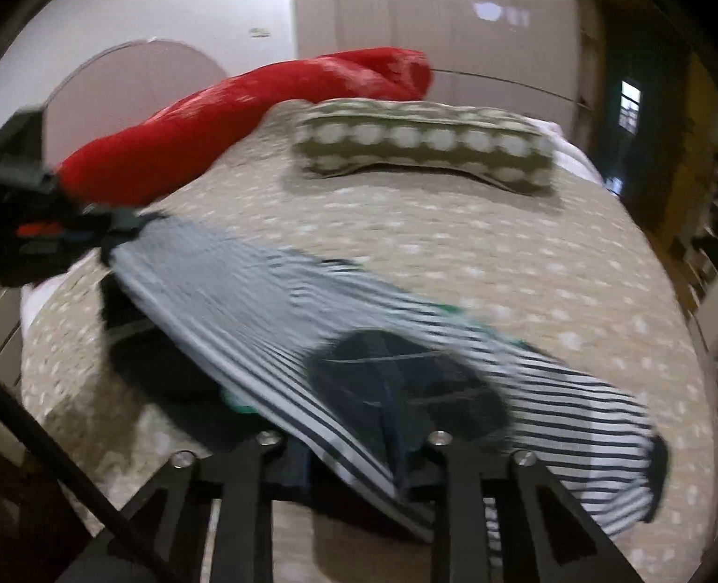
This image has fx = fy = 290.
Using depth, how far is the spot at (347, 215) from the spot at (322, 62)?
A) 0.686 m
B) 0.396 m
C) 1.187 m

A)

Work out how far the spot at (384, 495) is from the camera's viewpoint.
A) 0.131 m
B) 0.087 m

B)

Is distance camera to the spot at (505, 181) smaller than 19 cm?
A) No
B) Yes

A)

